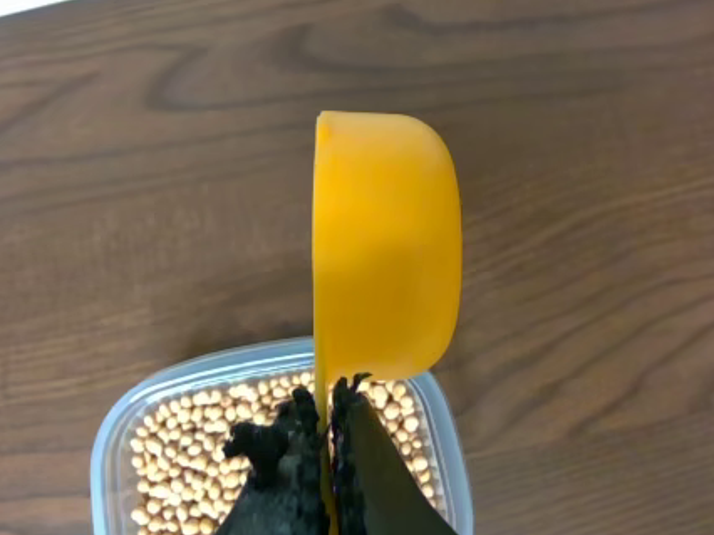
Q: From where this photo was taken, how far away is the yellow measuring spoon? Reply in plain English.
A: Roughly 4 inches.
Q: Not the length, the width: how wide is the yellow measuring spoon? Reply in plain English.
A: About 1 inch, judging by the image.
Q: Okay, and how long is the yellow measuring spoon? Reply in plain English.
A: I'd put the yellow measuring spoon at 2 inches.
